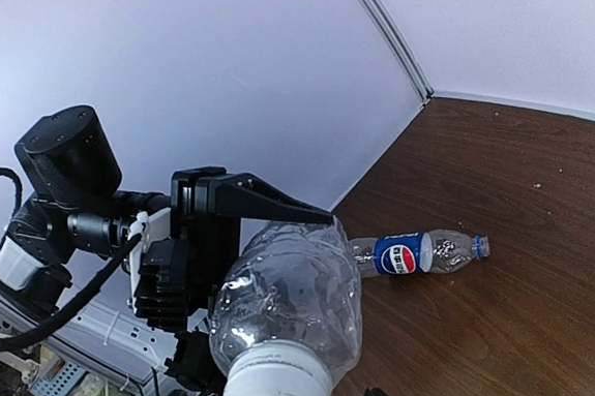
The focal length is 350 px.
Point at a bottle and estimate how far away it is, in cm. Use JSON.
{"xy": [436, 251], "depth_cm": 44.5}
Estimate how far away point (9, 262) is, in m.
0.34
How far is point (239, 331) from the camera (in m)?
0.13
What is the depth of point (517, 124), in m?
0.51
